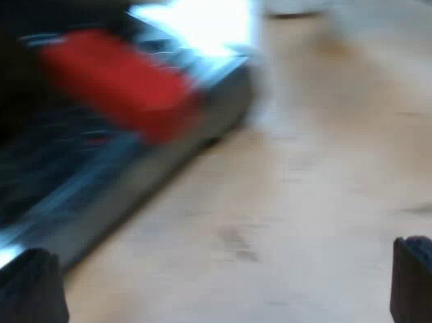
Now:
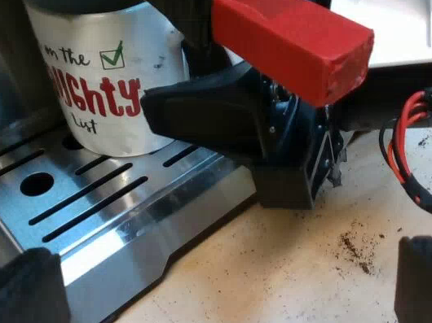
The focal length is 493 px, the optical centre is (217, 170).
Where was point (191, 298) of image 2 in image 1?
[96, 302]
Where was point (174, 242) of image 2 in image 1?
[74, 252]
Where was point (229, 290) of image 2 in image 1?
[132, 291]
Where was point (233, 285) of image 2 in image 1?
[136, 285]
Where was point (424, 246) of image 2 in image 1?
on the gripper
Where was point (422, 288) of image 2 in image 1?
on the gripper
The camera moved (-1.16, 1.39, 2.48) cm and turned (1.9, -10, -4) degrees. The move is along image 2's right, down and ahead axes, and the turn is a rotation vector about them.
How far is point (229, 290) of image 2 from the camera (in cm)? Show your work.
In image 1: (132, 291)
Lens distortion: small
With the camera's turn undone = (132, 291) rotated by (-1.9, 10, 4) degrees = (210, 303)
Shift in x = 210 - 229 = -19 px
Pixels from centre = 210 - 217 = -7 px
Depth = (focal length · move right - pixels from centre · move ahead) / shift = (493 · (-1.16) - (-7) · 2.48) / (-19) = (-571.88 - (-17.36)) / (-19) = -554.52 / (-19) = 29.2 cm
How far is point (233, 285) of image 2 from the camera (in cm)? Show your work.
In image 1: (136, 285)
Lens distortion: small
With the camera's turn undone = (136, 285) rotated by (-1.9, 10, 4) degrees = (214, 298)
Shift in x = 214 - 233 = -19 px
Pixels from centre = 214 - 217 = -3 px
Depth = (focal length · move right - pixels from centre · move ahead) / shift = (493 · (-1.16) - (-3) · 2.48) / (-19) = (-571.88 - (-7.44)) / (-19) = -564.44 / (-19) = 29.7 cm
